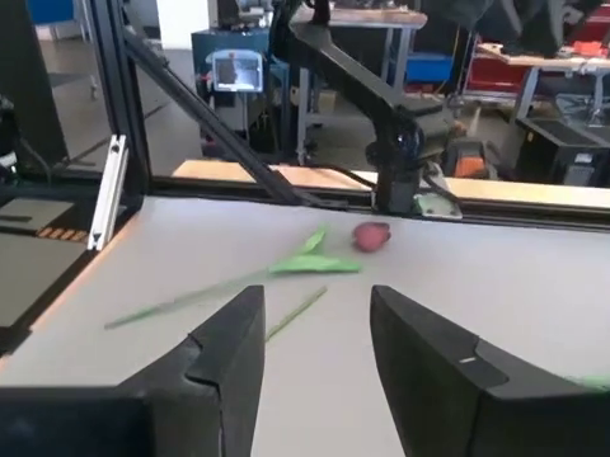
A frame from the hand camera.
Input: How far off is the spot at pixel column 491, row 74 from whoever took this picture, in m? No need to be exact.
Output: 3.76 m
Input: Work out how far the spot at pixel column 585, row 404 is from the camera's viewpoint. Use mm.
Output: 42 mm
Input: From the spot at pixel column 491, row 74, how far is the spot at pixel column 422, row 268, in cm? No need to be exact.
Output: 390 cm
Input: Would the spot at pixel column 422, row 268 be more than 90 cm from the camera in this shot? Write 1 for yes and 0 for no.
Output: 0
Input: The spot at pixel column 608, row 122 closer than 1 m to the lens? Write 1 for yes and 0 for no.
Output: 0
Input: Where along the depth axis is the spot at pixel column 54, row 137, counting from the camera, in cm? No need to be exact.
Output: 267 cm
